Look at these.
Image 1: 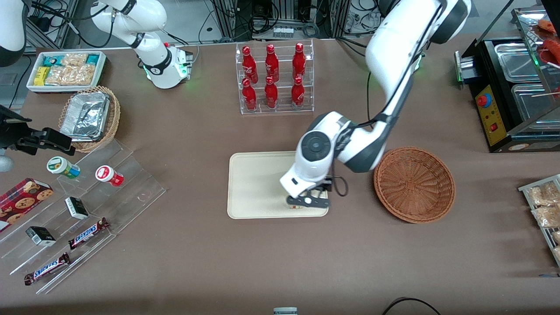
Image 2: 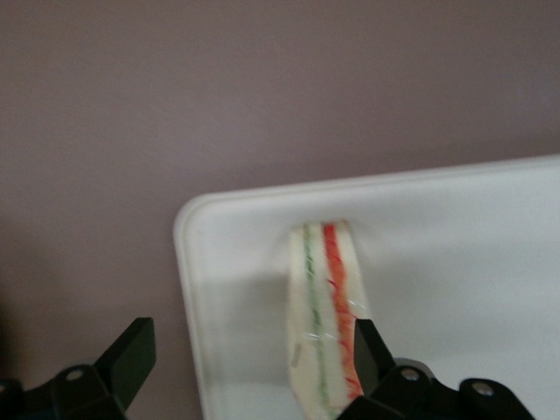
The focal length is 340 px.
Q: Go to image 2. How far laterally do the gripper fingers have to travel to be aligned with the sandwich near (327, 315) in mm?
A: Laterally, the sandwich near (327, 315) lies away from the gripper tips by 43 millimeters right.
